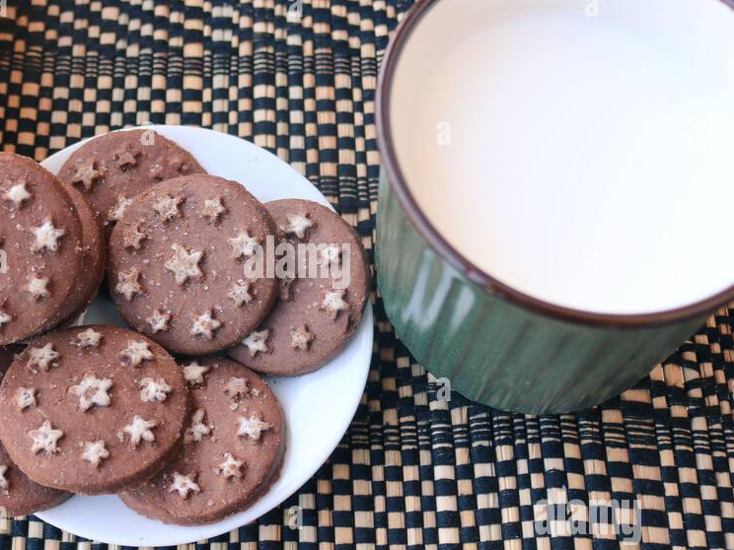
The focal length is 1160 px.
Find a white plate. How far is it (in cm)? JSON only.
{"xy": [298, 395], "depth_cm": 31.4}
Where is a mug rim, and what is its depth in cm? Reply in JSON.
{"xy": [536, 301], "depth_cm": 23.2}
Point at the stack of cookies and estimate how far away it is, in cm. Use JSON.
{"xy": [146, 373], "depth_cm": 29.8}
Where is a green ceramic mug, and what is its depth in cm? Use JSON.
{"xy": [579, 169], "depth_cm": 26.3}
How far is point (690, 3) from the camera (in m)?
0.26
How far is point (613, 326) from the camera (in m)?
0.23
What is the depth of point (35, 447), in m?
0.29
